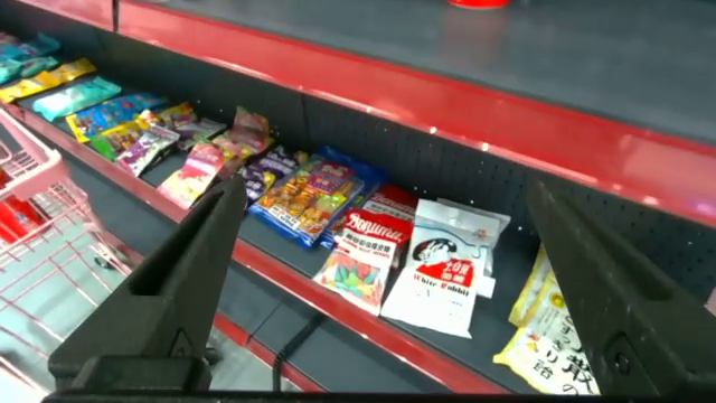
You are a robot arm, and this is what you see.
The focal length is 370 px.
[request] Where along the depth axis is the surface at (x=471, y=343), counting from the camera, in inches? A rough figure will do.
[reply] 21 inches
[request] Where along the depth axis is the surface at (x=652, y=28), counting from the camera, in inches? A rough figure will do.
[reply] 13 inches
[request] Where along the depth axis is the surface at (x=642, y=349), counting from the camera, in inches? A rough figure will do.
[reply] 3 inches
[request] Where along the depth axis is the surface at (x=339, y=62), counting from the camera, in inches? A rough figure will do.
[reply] 11 inches
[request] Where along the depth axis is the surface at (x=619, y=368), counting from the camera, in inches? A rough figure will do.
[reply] 3 inches
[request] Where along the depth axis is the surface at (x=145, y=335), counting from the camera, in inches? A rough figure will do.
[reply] 3 inches
